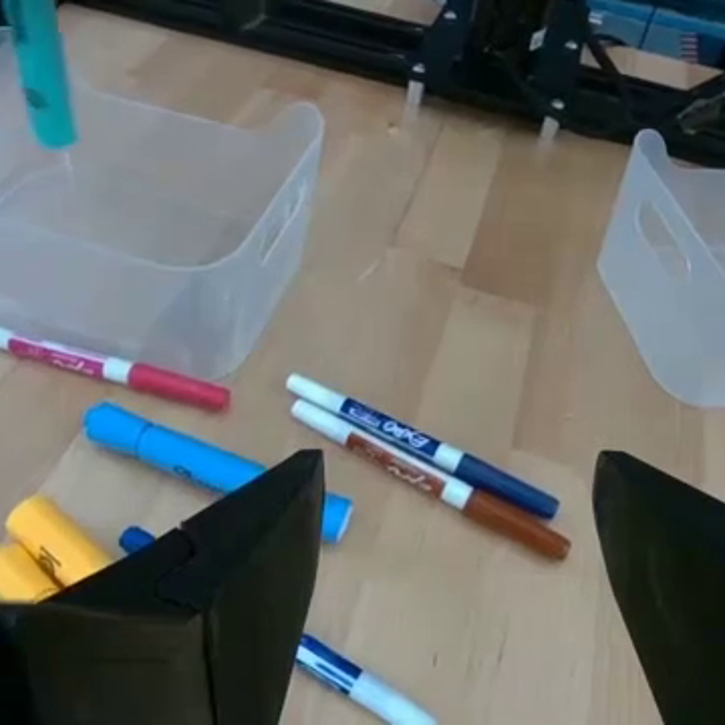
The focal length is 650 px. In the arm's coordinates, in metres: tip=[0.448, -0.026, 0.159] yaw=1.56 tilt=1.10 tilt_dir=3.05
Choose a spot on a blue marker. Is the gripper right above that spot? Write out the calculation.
Blue marker: at (208, 468)
Where the gripper would land: below the image
Error right in the image ~ -0.062 m
Error up in the image ~ 0.092 m
Image right, in the arm's axes = (cos(yaw), sin(yaw)) = (cos(1.56), sin(1.56)) = (0.011, 1.000)
Image up, in the arm's axes = (-sin(yaw), cos(yaw)) = (-1.000, 0.011)
Move = error right * image right + error up * image up = -0.062 * (0.011, 1.000) + 0.092 * (-1.000, 0.011) = (-0.093, -0.061) m
New position = tip + move = (0.448, -0.026) + (-0.093, -0.061) = (0.355, -0.087) m
Length of the move = sqrt((-0.093)**2 + (-0.061)**2) = 0.111 m
Lined up (within 0.02 m)? 0.111 >= 0.02, so no
